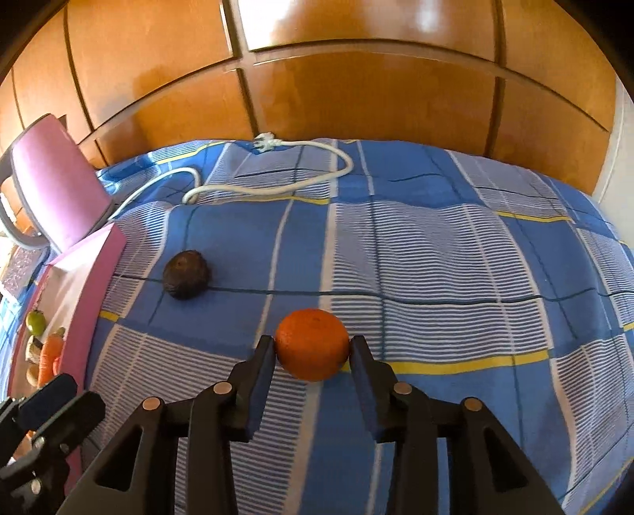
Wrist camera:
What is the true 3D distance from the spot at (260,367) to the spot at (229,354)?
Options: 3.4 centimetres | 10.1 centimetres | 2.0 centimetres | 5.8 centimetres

5.8 centimetres

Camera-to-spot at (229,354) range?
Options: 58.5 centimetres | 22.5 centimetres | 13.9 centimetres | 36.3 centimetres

13.9 centimetres

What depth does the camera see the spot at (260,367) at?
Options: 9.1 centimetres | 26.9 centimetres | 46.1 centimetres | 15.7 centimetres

9.1 centimetres

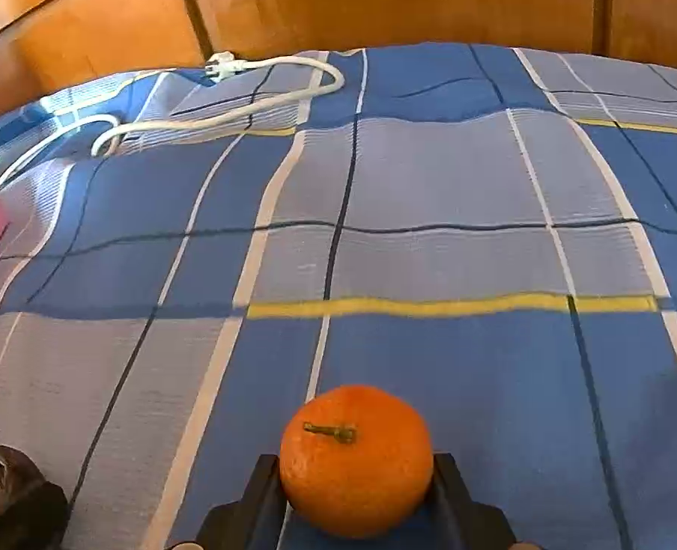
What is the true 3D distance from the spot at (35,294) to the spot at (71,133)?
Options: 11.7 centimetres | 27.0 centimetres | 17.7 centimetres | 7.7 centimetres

27.0 centimetres

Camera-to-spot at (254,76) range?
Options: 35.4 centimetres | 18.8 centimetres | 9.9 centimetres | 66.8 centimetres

35.4 centimetres

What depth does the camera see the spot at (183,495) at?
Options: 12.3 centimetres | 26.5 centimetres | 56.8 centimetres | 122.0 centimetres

12.3 centimetres

